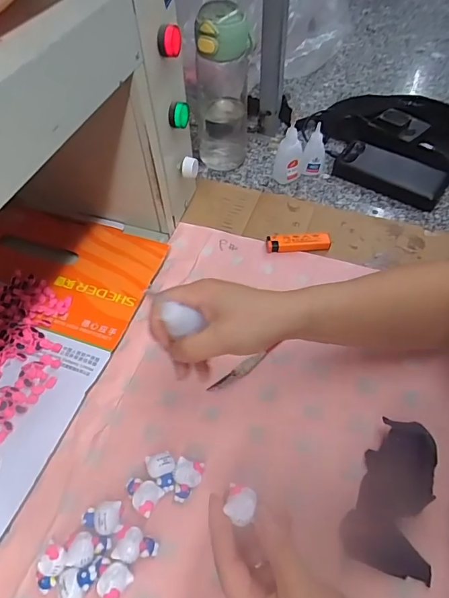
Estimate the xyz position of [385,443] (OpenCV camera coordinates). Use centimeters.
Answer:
(14.4, 12.9, 37.7)

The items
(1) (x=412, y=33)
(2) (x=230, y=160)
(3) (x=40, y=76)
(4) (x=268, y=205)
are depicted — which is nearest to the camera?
(3) (x=40, y=76)

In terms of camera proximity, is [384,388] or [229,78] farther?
[229,78]

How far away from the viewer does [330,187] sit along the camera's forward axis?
627 millimetres

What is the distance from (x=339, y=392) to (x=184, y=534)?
0.193 metres

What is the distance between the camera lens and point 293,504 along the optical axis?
37.4cm

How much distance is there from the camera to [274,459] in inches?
15.71

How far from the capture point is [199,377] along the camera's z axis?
428mm

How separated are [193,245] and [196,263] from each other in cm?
3.4

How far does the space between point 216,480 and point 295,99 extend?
0.687 metres

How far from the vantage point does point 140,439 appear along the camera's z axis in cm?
40.4

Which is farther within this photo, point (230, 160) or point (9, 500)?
point (230, 160)

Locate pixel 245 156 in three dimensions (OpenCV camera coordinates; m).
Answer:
(0.034, -0.232, 0.689)

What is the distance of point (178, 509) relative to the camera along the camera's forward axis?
1.204 ft

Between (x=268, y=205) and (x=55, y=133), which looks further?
(x=268, y=205)

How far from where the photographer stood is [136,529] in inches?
13.75

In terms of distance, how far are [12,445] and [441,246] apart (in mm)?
535

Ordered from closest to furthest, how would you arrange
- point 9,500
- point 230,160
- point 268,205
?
point 9,500
point 268,205
point 230,160

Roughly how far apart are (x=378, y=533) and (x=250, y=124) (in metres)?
0.642

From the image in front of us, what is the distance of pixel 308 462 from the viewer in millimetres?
396

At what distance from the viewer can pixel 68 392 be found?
42.3 cm

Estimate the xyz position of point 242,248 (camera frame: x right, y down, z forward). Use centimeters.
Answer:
(2.4, -6.6, 55.2)

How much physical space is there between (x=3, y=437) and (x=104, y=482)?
0.105 meters
